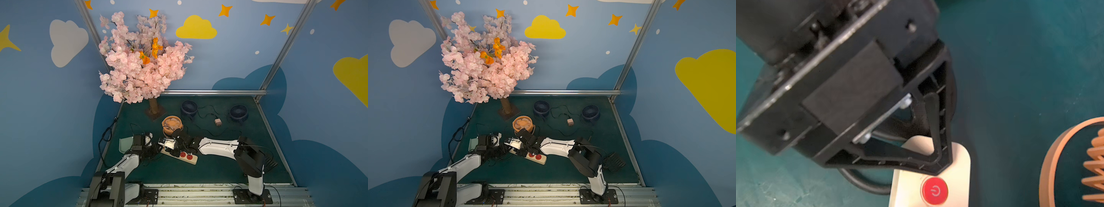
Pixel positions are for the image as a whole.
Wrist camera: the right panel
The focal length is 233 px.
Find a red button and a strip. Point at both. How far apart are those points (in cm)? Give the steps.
Red button: pixel (934, 191), depth ≈ 14.4 cm
Strip: pixel (957, 198), depth ≈ 14.4 cm
Gap in the image plane ≈ 1.4 cm
Depth gap = 14.4 - 14.4 = 0.0 cm
Distance = sqrt(gap in the image plane^2 + depth gap^2) = sqrt(1.4^2 + 0.0^2) = 1.4 cm
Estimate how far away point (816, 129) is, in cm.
9.0
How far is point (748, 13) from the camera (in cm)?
7.9
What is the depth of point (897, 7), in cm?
7.3
